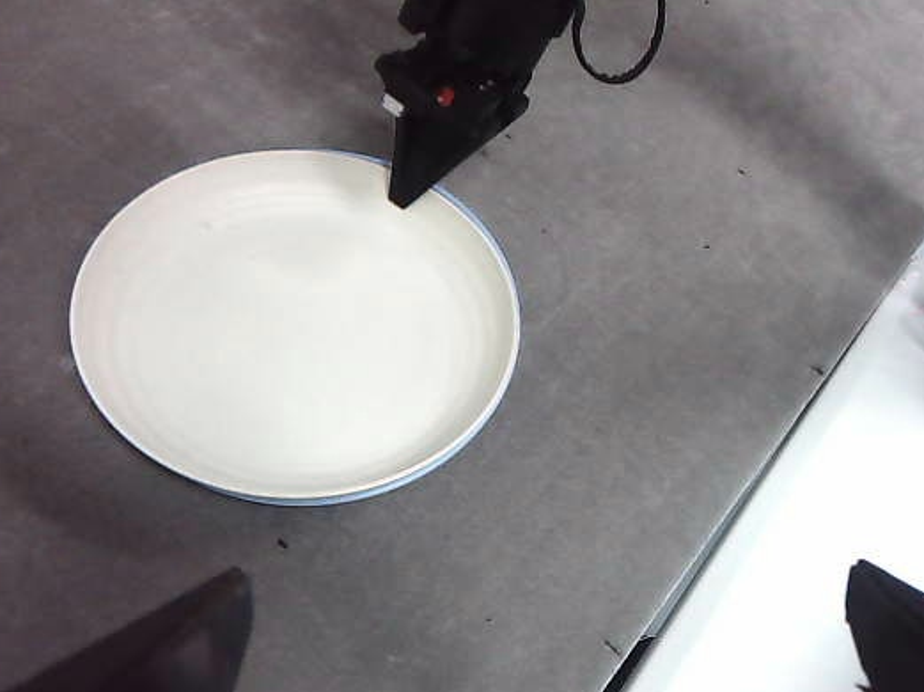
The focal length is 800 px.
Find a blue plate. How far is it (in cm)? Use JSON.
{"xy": [353, 494], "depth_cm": 36.9}
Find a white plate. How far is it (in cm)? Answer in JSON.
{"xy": [291, 348], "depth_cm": 40.6}
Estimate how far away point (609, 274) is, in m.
0.487
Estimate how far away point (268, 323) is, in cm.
41.1
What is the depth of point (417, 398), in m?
0.409
